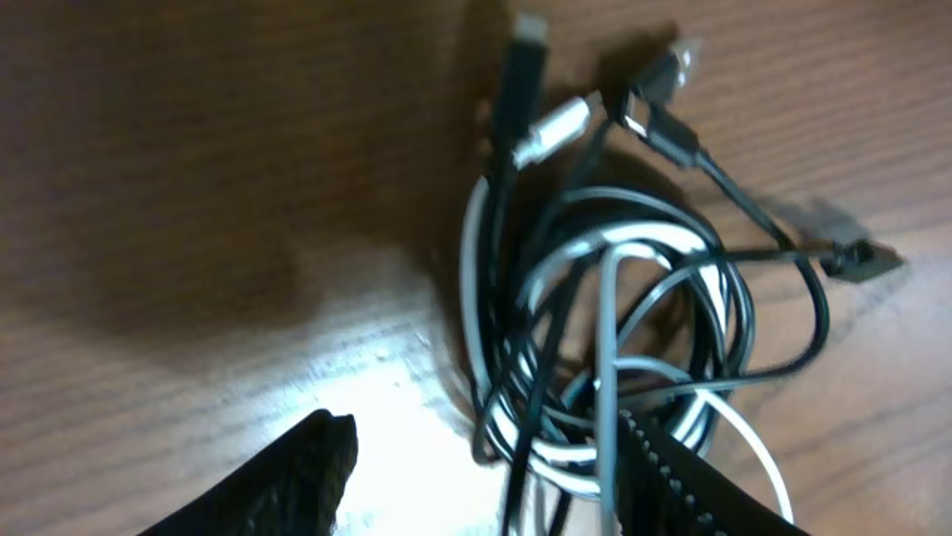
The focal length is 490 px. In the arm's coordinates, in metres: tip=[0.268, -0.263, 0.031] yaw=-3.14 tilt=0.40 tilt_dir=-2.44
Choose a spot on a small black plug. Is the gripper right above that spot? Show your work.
Small black plug: at (867, 259)
Where the gripper would land: (428, 361)
Gap right in the picture ≈ 0.147 m
Gap up in the picture ≈ 0.025 m
Picture right, in the arm's axes = (cos(yaw), sin(yaw)) = (cos(-3.14), sin(-3.14)) = (-1.000, -0.002)
Picture up, in the arm's axes = (-sin(yaw), cos(yaw)) = (0.002, -1.000)
Move = gap right × picture right + gap up × picture up = 0.147 × (-1.000, -0.002) + 0.025 × (0.002, -1.000) = (-0.147, -0.025) m
New position = tip + move = (0.268, -0.263) + (-0.147, -0.025) = (0.121, -0.288) m
Distance to move = √((-0.147)² + (-0.025)²) = 0.149 m
Lined up (within 0.02 m)? 0.149 ≥ 0.02, so no
